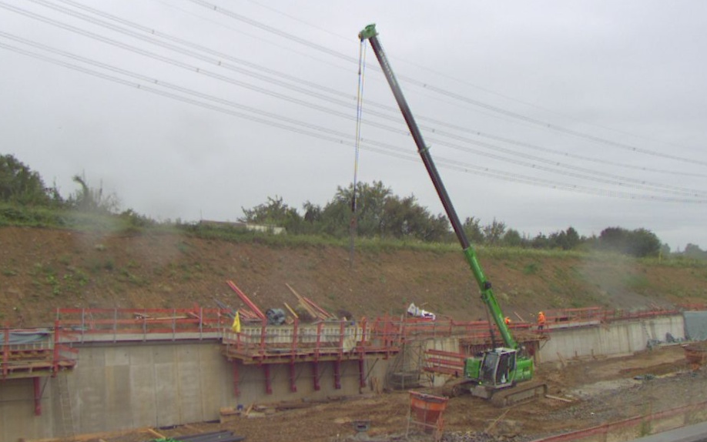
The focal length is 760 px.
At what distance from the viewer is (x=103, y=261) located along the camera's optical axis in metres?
42.3

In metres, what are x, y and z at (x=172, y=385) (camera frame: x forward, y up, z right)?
(35.80, -7.61, -8.71)

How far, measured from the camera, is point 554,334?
203ft

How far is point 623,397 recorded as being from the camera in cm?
4100

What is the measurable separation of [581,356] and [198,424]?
39391mm

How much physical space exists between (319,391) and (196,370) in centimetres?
833

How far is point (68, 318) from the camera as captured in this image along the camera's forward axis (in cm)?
3222

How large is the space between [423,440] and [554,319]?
39.4 meters

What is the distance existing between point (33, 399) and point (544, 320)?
130 ft

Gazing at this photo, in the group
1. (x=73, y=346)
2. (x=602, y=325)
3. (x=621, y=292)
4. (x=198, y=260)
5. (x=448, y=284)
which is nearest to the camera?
(x=73, y=346)

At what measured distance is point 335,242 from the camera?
5887 cm

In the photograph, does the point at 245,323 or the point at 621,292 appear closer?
the point at 245,323

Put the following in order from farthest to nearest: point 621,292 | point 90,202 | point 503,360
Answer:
1. point 621,292
2. point 90,202
3. point 503,360

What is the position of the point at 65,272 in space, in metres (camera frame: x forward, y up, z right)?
(39.45, -2.61, -15.39)

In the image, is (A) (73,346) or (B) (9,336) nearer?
(B) (9,336)

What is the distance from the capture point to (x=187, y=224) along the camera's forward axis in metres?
51.5

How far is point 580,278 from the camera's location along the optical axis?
7841 centimetres

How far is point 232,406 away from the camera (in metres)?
37.3

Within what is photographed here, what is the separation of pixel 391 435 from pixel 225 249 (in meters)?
26.3

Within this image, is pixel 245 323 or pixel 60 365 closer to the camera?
pixel 60 365

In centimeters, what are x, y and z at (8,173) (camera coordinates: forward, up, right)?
(6395, 402, -2986)

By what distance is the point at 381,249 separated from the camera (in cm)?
6186

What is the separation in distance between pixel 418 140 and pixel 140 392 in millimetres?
17157
